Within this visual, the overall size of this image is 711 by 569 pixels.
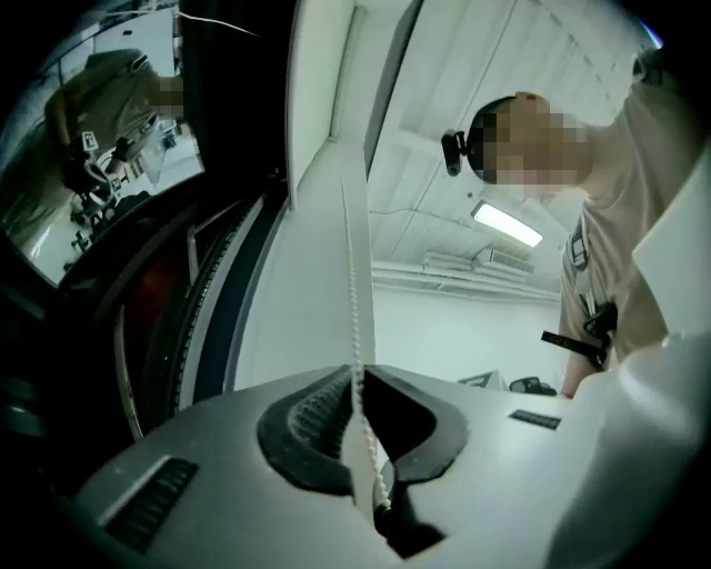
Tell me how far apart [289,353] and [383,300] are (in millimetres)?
1969

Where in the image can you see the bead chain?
[352,278]

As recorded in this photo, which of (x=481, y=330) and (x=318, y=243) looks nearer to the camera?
(x=318, y=243)

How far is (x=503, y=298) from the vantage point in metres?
2.568

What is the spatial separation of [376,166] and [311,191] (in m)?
0.895

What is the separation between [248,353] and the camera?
0.759 ft

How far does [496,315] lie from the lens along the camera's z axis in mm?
2379

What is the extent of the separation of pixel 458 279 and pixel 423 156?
161.6 cm

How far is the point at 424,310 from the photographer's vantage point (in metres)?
2.191

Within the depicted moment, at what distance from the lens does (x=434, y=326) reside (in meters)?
2.113

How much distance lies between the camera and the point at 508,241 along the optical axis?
6.016ft

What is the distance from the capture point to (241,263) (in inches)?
10.78

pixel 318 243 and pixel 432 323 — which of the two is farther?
pixel 432 323

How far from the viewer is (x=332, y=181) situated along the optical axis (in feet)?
1.800

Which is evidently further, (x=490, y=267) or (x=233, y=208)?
(x=490, y=267)

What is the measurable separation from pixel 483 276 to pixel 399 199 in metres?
1.737

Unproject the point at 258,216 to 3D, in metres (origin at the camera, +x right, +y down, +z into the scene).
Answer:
(-0.226, -0.155, 0.338)

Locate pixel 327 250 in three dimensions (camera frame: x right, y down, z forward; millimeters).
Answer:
(-68, -75, 377)
